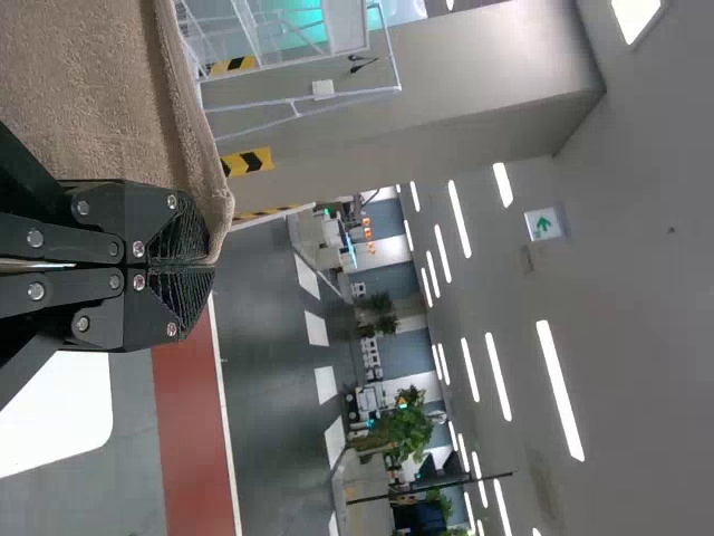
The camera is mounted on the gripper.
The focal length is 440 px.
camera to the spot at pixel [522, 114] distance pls 253.0 cm.
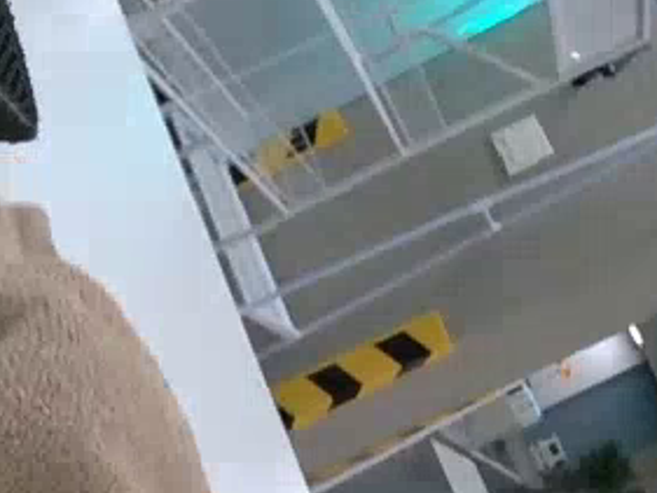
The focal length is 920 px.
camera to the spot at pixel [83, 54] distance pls 57.9 cm.
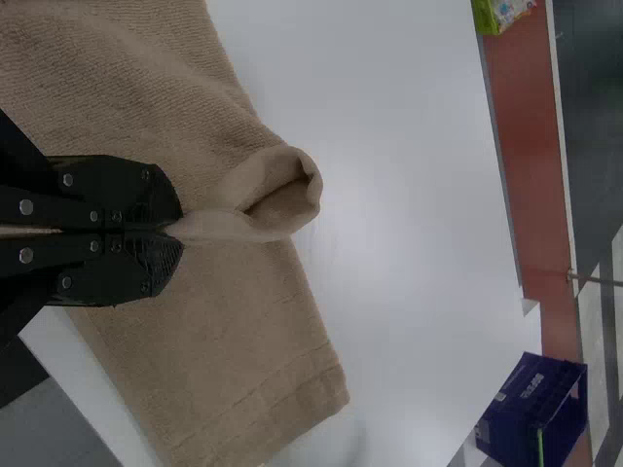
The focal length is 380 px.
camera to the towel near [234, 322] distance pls 33.3 cm.
